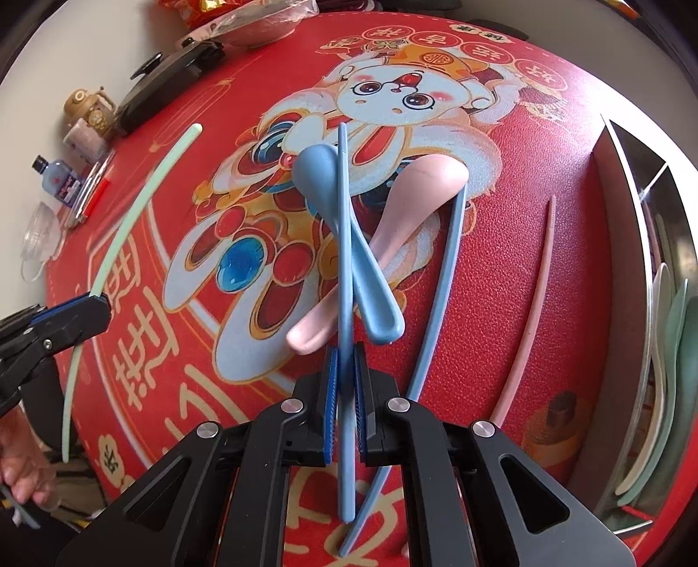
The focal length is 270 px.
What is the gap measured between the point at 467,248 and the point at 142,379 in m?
0.234

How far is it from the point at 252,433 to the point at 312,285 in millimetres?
91

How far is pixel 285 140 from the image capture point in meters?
0.190

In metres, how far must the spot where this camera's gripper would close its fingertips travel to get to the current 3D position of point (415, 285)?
0.052

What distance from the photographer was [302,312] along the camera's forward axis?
0.462 ft

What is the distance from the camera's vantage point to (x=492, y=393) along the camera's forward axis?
10.7 centimetres

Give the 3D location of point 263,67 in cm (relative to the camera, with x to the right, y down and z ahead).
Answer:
(-11.1, -30.6, 26.5)

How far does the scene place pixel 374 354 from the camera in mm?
126

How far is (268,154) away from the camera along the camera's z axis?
0.188 metres

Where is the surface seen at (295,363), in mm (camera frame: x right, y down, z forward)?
(-25, 38, 133)

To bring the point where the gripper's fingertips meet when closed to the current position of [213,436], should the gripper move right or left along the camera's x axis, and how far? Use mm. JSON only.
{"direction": "left", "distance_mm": 38}

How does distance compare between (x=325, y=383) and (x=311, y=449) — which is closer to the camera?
(x=311, y=449)

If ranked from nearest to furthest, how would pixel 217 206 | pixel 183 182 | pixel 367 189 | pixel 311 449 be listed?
pixel 311 449
pixel 367 189
pixel 217 206
pixel 183 182

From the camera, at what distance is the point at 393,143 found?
0.165 meters

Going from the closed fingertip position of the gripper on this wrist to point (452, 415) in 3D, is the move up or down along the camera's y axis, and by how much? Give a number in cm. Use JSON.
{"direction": "down", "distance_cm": 2.2}

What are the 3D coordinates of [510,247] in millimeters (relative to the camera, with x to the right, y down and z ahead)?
(91, -23, 127)

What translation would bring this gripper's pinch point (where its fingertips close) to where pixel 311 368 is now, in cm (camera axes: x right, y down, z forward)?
(-1.7, 0.3, 0.1)

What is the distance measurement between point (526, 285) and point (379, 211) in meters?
0.093

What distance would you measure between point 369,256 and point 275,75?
0.290 meters

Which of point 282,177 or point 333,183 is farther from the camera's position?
point 282,177

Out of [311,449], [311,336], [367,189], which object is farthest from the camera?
[367,189]

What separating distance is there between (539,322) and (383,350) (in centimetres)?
8.4

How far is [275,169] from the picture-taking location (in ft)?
0.590

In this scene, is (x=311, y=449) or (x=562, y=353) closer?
(x=311, y=449)

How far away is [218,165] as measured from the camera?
0.658ft

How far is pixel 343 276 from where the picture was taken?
0.120 m

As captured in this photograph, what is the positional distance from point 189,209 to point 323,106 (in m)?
0.145
